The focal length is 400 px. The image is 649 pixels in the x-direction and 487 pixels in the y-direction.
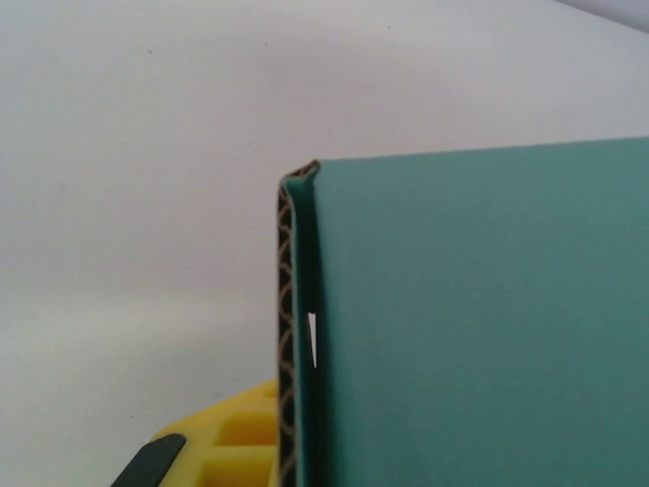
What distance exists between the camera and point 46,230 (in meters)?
0.192

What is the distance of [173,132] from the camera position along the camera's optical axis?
0.766 ft

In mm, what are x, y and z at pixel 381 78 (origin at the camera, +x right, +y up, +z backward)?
(48, 131, -315)

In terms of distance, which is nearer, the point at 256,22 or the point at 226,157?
the point at 226,157

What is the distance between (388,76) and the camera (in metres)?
0.318

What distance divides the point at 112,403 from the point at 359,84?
262 millimetres

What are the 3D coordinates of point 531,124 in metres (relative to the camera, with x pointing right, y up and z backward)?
(0.201, 0.113, -0.375)

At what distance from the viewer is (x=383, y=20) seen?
337 mm

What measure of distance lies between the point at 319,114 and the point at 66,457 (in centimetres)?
24.0

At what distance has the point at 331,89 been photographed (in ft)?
0.954

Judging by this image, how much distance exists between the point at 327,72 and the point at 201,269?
0.175m

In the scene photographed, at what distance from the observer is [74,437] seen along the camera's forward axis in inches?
6.80

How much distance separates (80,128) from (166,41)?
0.082 meters

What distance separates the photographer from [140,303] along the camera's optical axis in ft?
0.653

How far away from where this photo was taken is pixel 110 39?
0.235m

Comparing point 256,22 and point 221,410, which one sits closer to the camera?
point 221,410

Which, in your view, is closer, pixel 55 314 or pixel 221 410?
pixel 221 410

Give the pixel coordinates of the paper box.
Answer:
[478, 315]
